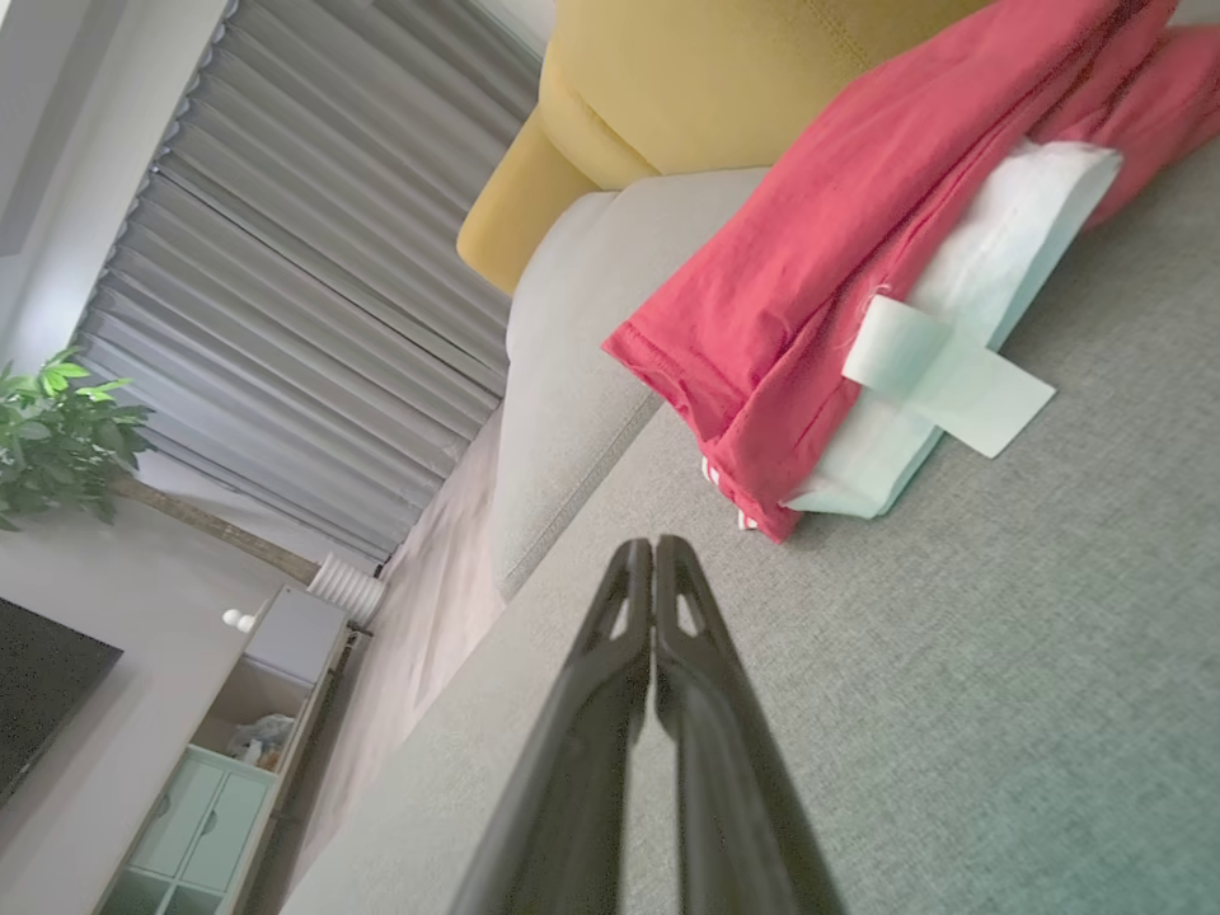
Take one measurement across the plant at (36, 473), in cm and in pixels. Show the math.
Real span: about 78.3 cm
Edge pixels: (6, 529), (91, 374)
Span in the image = sqrt((91 - 6)^2 + (529 - 374)^2) = 177 px
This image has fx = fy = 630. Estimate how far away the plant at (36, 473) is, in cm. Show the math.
Distance = focal length * real span / span in the image = 630 * 78.3 / 177 = 278.7 cm
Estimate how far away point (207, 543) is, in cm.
326.6
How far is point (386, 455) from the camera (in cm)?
378.7
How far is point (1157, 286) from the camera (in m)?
0.163
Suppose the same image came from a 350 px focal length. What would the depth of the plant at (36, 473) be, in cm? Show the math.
Distance = focal length * real span / span in the image = 350 * 78.3 / 177 = 154.8 cm
